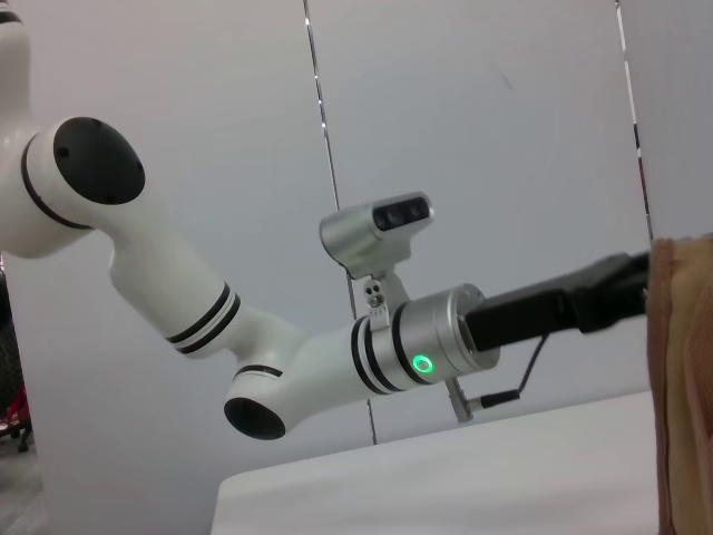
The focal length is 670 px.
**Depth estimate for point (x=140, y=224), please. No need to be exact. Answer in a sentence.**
The distance from the camera to point (x=140, y=224) is 49 cm.

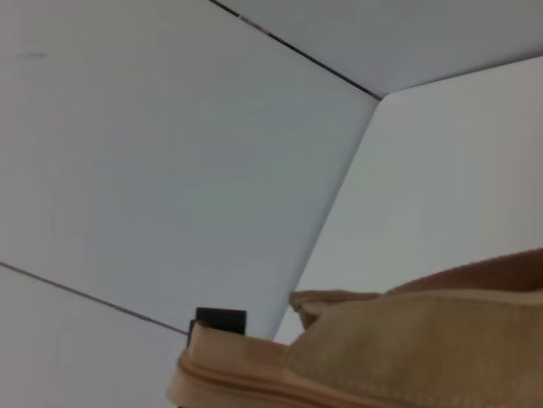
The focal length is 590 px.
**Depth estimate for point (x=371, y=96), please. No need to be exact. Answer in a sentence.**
The distance from the camera to point (x=371, y=96) is 83 cm.

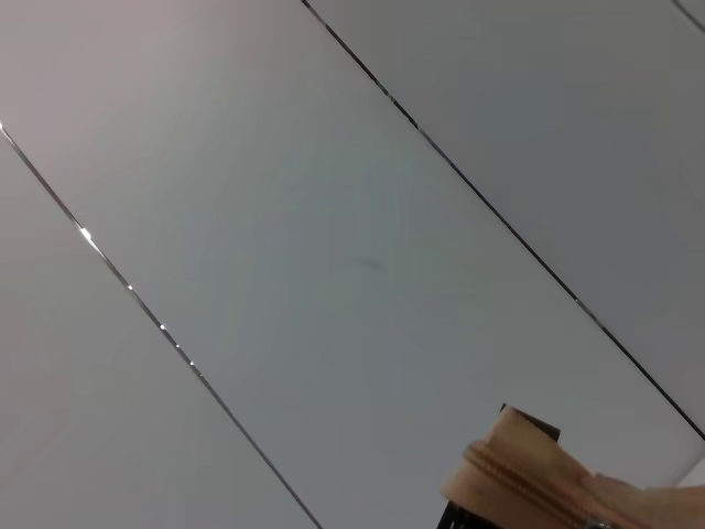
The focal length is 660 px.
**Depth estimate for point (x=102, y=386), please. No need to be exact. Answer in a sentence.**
The distance from the camera to point (x=102, y=386) is 74 cm.

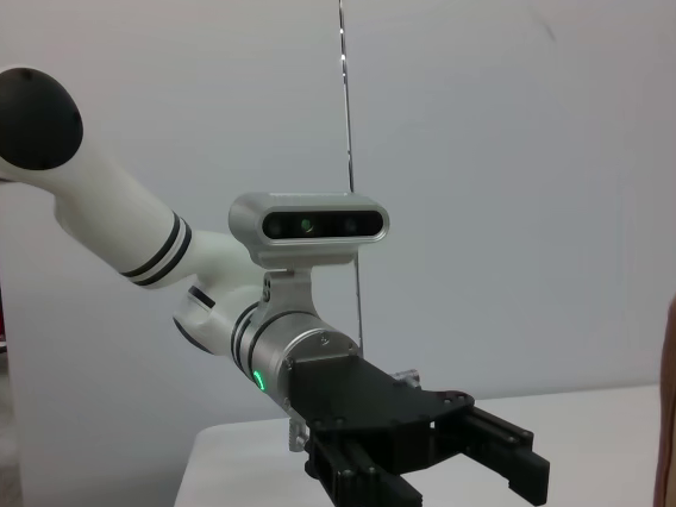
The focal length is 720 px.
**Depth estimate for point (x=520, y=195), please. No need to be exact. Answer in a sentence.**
The distance from the camera to point (x=520, y=195) is 83 cm.

